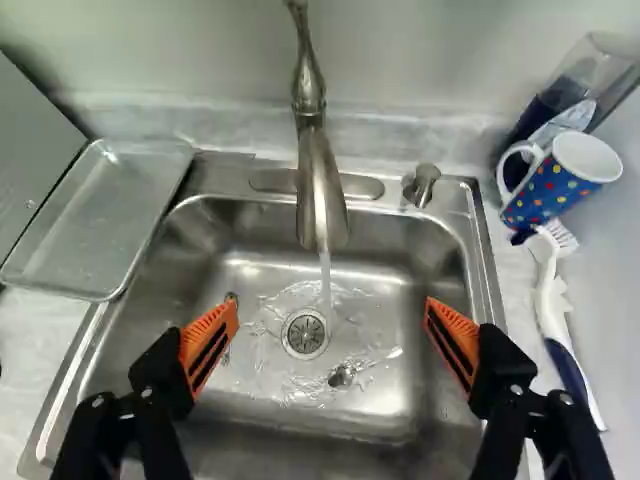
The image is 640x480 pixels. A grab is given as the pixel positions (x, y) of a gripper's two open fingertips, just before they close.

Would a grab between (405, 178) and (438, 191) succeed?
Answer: Yes

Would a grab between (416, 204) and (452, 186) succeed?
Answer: No

